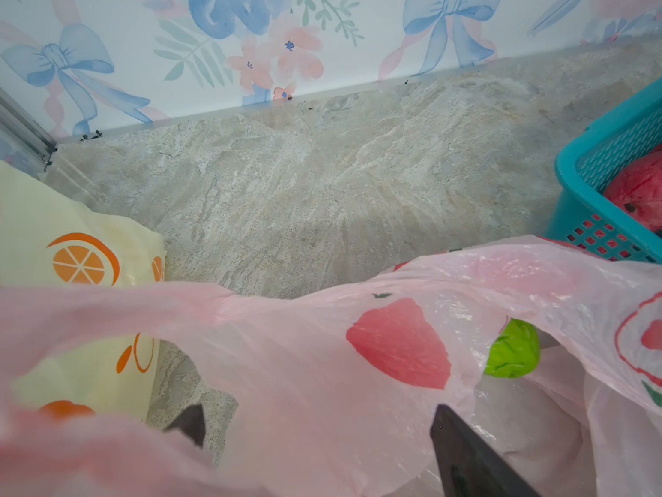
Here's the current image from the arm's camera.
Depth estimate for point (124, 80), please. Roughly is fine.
about 0.43 meters
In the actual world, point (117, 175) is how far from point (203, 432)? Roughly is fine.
about 0.44 meters
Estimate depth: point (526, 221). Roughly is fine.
about 0.33 meters
